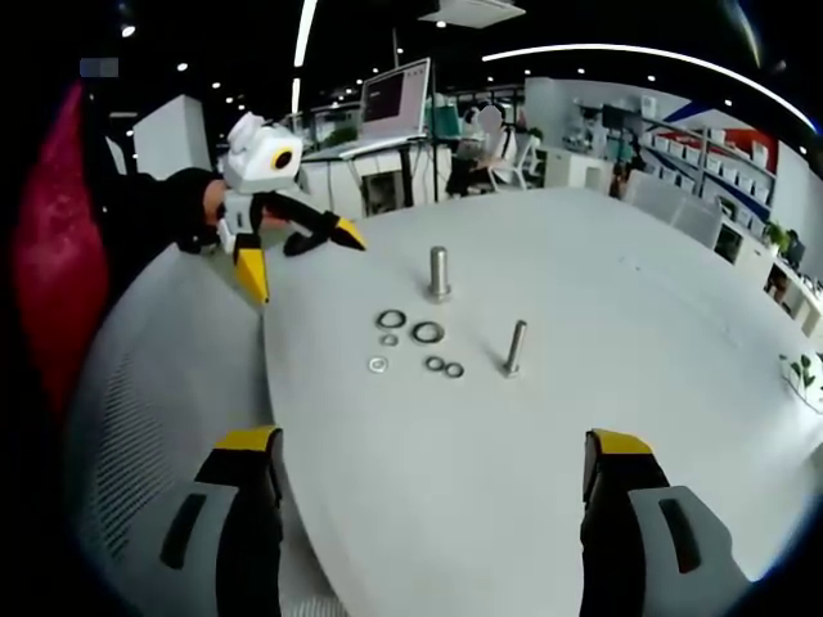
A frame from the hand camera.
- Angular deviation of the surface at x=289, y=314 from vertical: 90 degrees
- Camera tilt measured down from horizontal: 38 degrees
